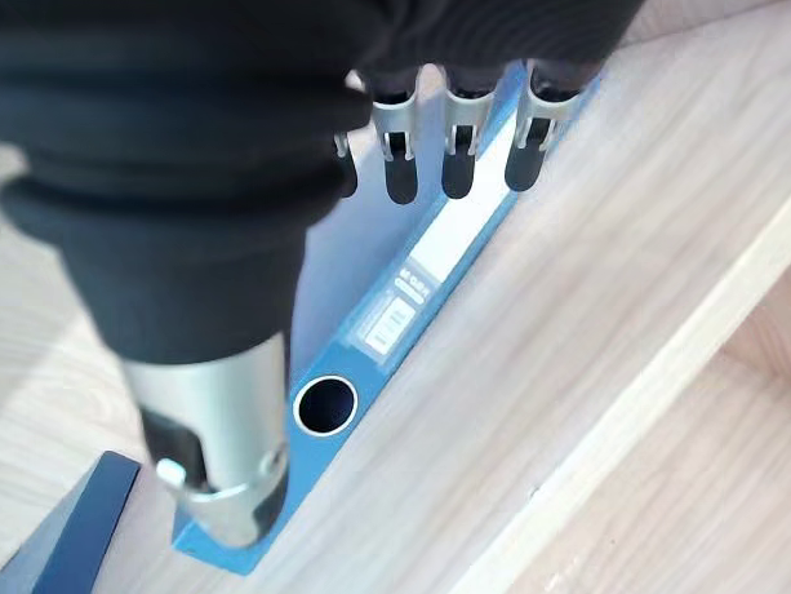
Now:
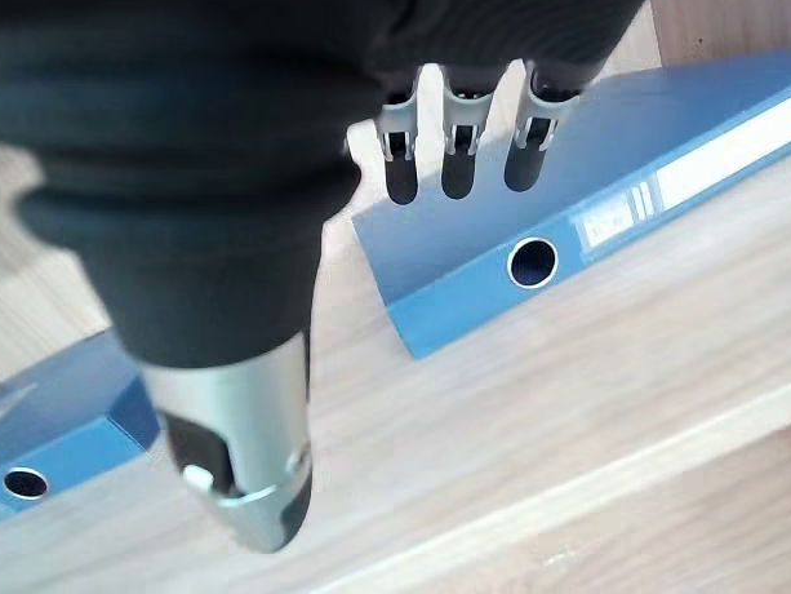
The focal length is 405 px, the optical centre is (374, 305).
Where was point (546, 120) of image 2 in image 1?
on the gripper
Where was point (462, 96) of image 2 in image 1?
on the gripper
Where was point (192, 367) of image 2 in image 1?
on the gripper
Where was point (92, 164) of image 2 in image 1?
on the gripper
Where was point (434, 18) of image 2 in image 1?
on the gripper
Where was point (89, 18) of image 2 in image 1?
on the gripper
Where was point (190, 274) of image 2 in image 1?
on the gripper
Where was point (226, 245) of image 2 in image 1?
on the gripper
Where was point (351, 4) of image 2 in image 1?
on the gripper
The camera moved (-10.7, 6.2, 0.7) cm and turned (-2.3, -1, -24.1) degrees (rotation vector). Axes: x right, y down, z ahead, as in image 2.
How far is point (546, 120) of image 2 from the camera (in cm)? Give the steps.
Same point in image 1: it moves with the camera, so can't triangulate
Estimated depth ~ 14.0 cm
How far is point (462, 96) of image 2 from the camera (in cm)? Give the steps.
Same point in image 1: it moves with the camera, so can't triangulate
Estimated depth ~ 14.1 cm
